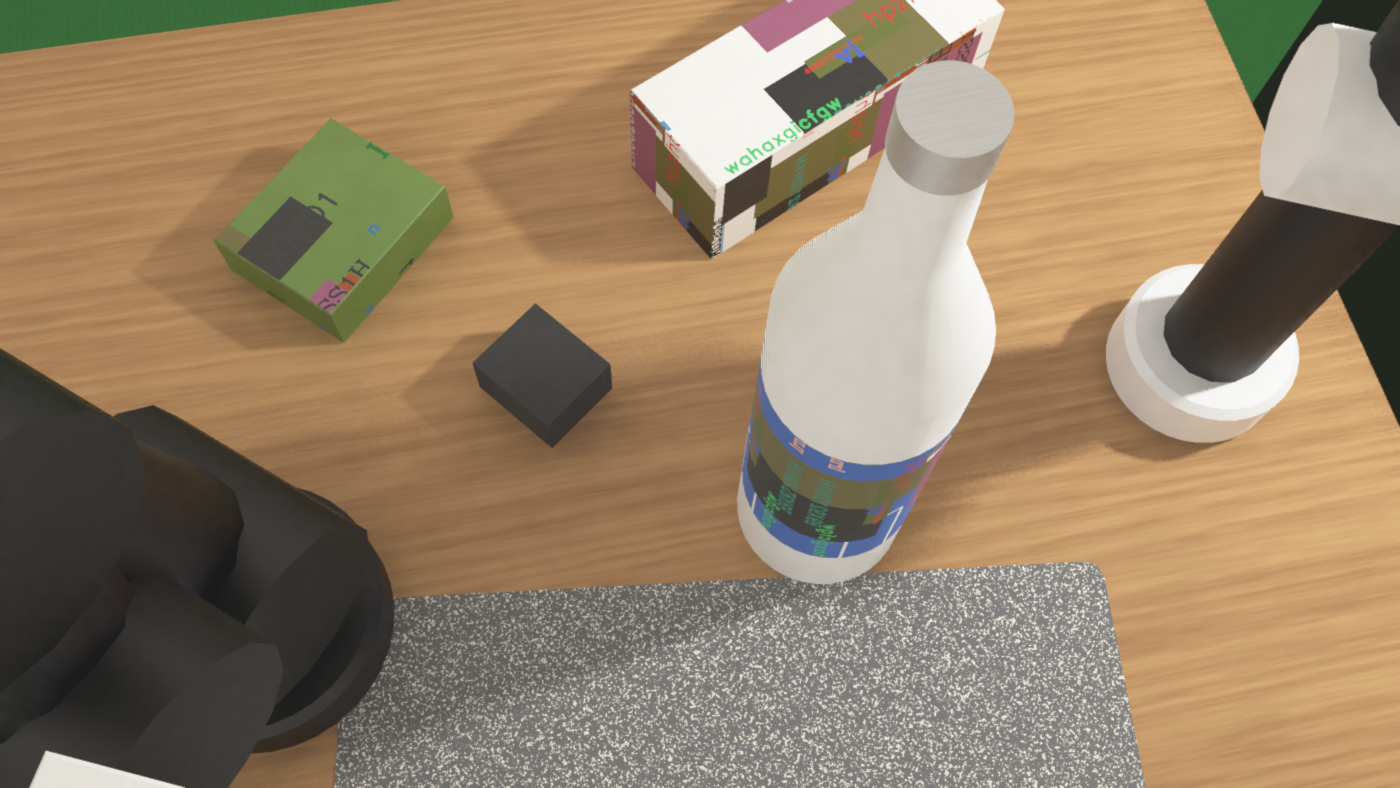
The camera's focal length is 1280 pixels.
required jaw opening for the block at 543,375 (centimeters) = 5.3
the box at 788,105 camera depth (centimeters) = 61.2
depth reading for the bottle at 876,340 (centimeters) = 39.1
